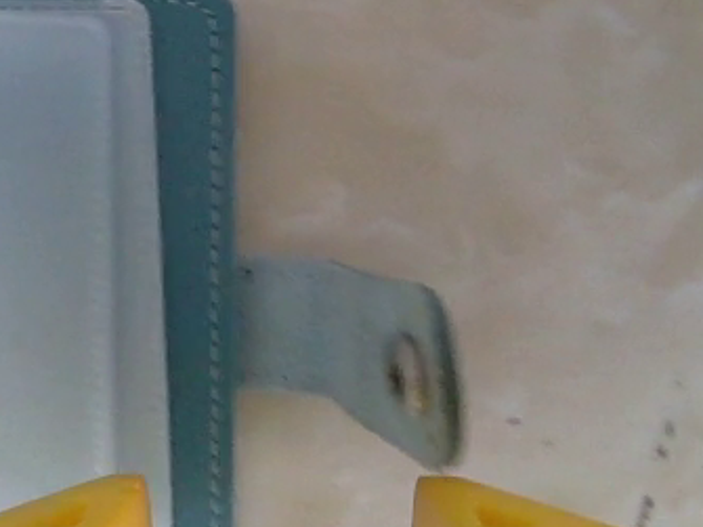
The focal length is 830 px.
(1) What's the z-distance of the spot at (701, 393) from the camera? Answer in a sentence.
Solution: The camera sees the spot at (701, 393) at a depth of 163mm.
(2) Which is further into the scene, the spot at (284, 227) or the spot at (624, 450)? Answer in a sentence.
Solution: Of the spot at (284, 227) and the spot at (624, 450), the more distant from the viewpoint is the spot at (624, 450).
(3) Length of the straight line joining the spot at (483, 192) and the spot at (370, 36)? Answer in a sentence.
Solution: The direct distance between the spot at (483, 192) and the spot at (370, 36) works out to 33mm.
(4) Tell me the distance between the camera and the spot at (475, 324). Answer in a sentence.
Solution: Looking through the camera, the spot at (475, 324) is about 147mm away.
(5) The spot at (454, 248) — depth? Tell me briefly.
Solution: The spot at (454, 248) is at a depth of 144mm.
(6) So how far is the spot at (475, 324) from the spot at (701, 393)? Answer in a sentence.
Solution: In the real scene, the spot at (475, 324) and the spot at (701, 393) are separated by 49mm, point to point.
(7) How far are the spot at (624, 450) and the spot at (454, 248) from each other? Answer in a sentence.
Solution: Between the spot at (624, 450) and the spot at (454, 248), the distance is 51mm.
